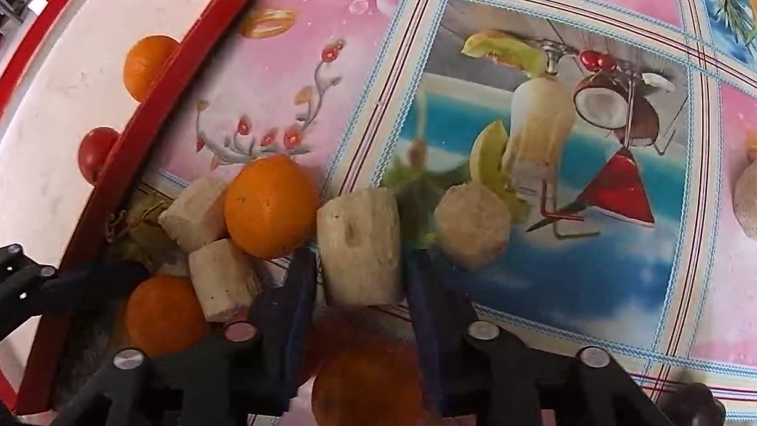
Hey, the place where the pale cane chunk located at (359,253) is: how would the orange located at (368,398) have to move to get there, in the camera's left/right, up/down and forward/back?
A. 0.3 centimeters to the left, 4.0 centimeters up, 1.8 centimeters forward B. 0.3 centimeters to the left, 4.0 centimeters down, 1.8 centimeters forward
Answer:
A
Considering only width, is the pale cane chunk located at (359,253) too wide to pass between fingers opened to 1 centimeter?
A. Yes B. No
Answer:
A
